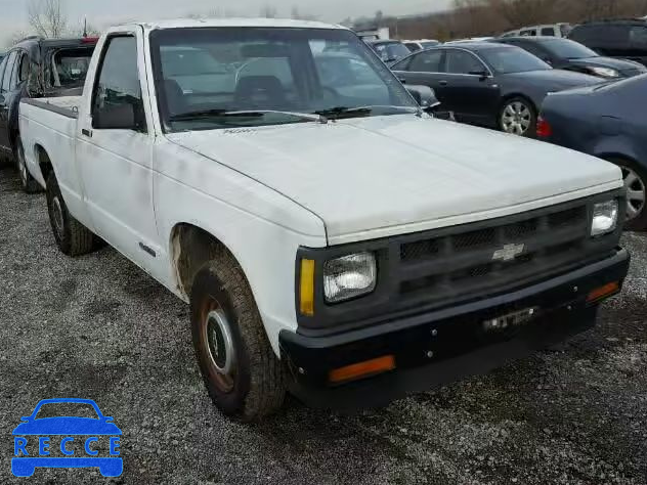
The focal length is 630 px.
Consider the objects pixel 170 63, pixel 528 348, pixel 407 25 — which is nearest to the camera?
pixel 528 348

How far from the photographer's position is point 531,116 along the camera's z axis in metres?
9.13

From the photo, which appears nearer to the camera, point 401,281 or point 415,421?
point 401,281

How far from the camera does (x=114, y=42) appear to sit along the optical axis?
404cm

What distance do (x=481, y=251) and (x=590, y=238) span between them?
705 millimetres

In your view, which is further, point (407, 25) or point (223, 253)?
point (407, 25)

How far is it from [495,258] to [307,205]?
0.82 meters

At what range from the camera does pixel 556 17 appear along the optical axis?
5156cm

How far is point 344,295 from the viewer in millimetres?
2316

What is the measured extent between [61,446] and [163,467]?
52 cm

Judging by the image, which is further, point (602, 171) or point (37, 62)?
point (37, 62)

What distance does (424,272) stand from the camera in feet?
7.82

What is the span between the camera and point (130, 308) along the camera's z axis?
14.3ft

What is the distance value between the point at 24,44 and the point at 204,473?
23.5ft

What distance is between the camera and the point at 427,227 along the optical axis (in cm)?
237

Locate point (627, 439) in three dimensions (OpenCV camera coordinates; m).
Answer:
(1.33, 0.86, 2.77)

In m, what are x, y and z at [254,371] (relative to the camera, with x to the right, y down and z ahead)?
(-0.29, 0.55, 2.67)

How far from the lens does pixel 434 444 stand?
2795mm

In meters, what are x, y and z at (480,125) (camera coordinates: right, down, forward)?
(2.50, -1.86, 10.08)

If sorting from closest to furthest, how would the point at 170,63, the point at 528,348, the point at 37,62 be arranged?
the point at 528,348, the point at 170,63, the point at 37,62

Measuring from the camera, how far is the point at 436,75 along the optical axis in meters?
10.6

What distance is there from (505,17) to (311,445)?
58.0 metres

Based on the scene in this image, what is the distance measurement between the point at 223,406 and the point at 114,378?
2.68ft
